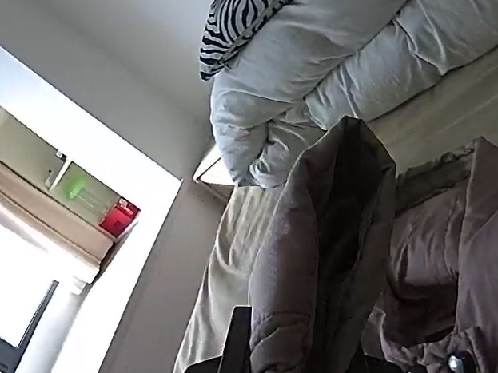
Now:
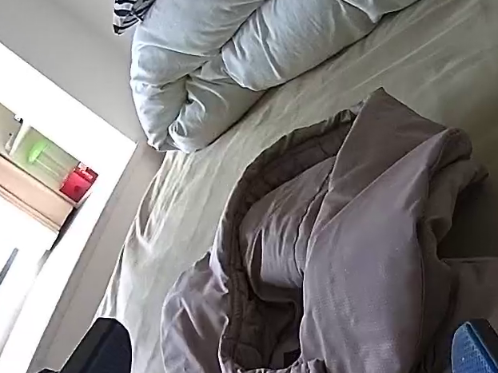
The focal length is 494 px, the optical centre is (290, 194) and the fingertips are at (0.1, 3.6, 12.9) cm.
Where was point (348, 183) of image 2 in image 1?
[483, 205]
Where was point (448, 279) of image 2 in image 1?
out of view
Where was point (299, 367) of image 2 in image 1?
[458, 335]
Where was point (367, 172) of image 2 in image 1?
[495, 197]
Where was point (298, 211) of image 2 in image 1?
[440, 228]
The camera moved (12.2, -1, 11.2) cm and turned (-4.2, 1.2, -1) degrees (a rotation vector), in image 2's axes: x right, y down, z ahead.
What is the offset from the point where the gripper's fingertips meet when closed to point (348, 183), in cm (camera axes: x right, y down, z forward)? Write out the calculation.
Same point in image 1: (483, 205)
Lens distortion: too large to triangulate
Depth by eye: about 29.2 cm
Right of the camera = (x - centre x) * depth / focal length = (348 - 290) * 29.2 / 494 = 3.4 cm
Down from the camera = (y - centre y) * depth / focal length = (183 - 194) * 29.2 / 494 = -0.7 cm
From the fingertips = (right, down, depth) - fingertips = (3.4, -0.7, 29.2) - (0.1, 3.6, 12.9) = (3.3, -4.3, 16.3) cm
Between the fingers? no
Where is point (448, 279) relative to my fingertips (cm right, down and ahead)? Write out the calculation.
Same point in image 1: out of view, so can't triangulate
Depth by eye: about 22.1 cm
Right of the camera: about 7.4 cm
Down from the camera: about 4.0 cm
From the fingertips = (right, down, depth) - fingertips = (7.4, 4.0, 22.1) - (0.1, 3.6, 12.9) = (7.3, 0.4, 9.2) cm
Between the fingers? no
